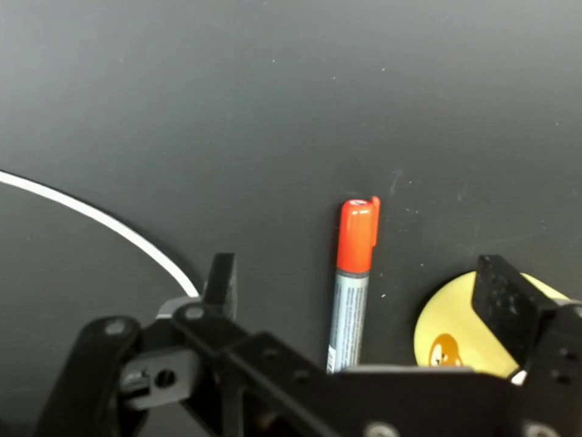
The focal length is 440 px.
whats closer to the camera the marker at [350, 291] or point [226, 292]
Point [226, 292]
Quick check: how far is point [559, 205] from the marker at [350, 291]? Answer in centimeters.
12.9 cm
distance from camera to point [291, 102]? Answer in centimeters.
22.4 cm
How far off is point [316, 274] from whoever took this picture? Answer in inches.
10.0 in
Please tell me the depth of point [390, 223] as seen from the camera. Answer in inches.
9.8 in
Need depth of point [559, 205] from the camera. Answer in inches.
10.1 in
